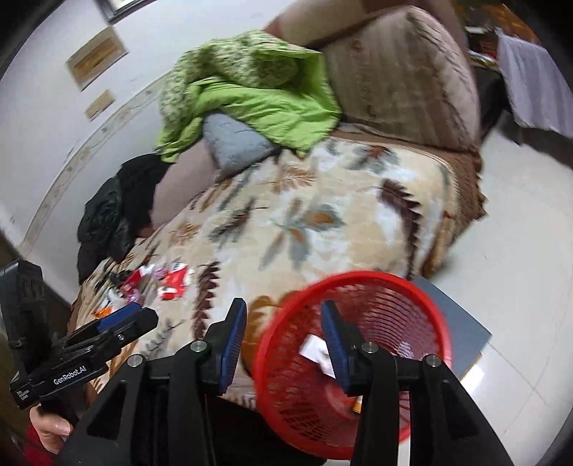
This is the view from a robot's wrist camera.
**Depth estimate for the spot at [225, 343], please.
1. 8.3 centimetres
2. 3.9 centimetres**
1. 8.3 centimetres

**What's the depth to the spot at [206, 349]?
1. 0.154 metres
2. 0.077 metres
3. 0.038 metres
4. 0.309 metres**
2. 0.077 metres

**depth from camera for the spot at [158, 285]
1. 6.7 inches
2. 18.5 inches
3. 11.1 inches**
2. 18.5 inches

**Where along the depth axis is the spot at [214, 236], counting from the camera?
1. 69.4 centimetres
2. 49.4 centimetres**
2. 49.4 centimetres

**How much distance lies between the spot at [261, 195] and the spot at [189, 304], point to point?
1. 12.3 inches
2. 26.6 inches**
1. 12.3 inches

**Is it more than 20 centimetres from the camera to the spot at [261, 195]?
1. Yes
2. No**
1. Yes

